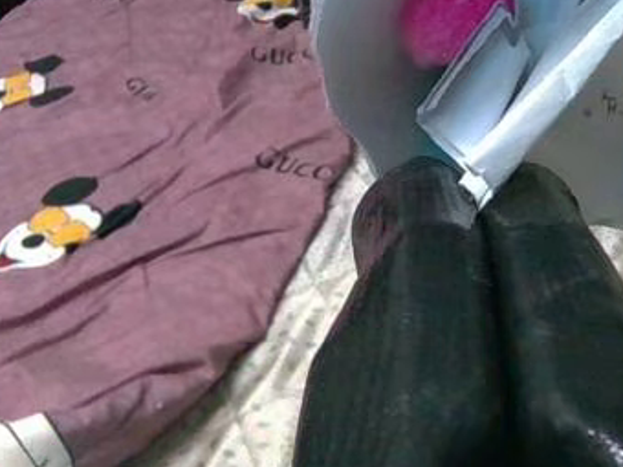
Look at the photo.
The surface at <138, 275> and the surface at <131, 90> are 352 mm apart.
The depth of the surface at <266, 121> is 825 mm.
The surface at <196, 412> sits 570 mm from the camera.
